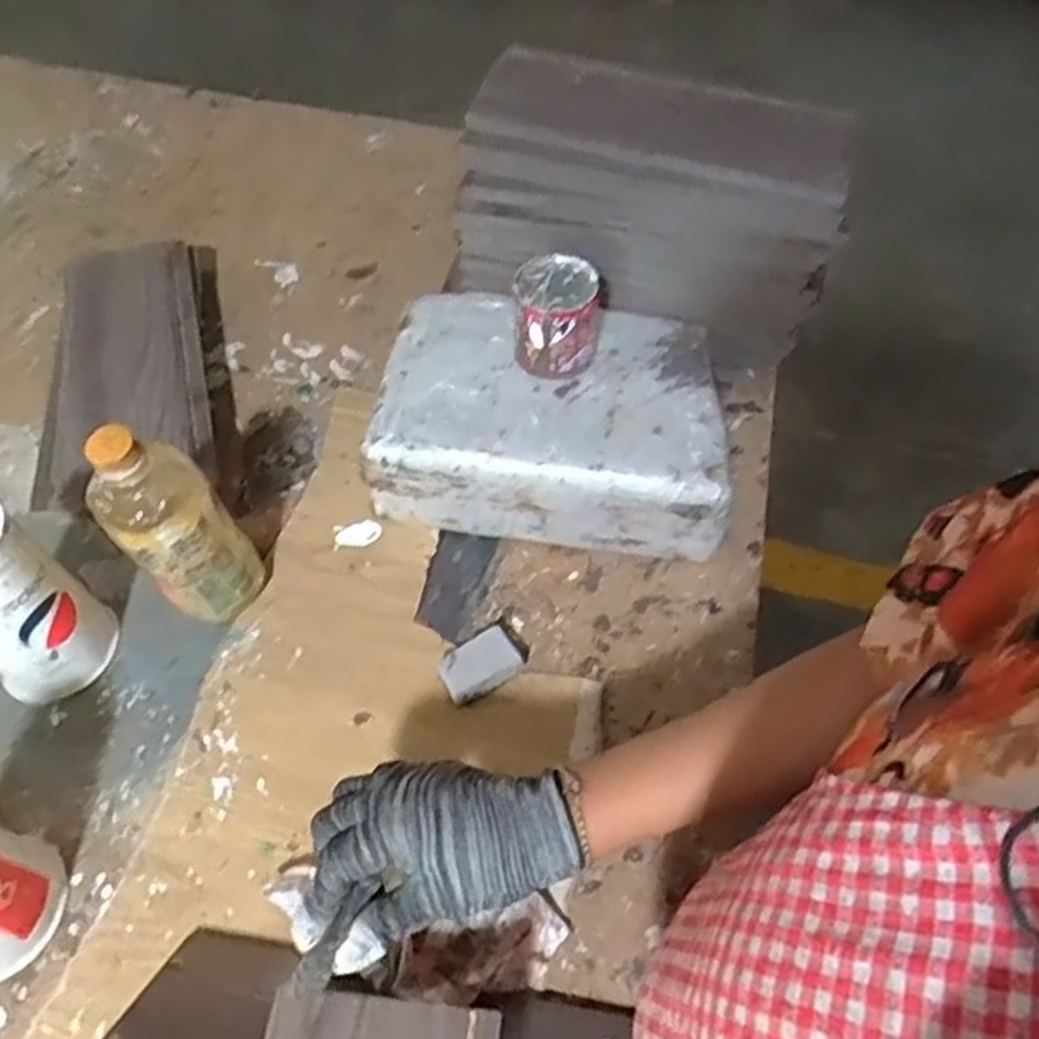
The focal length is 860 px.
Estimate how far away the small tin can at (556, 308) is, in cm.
68.1
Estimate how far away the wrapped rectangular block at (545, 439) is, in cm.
72.6
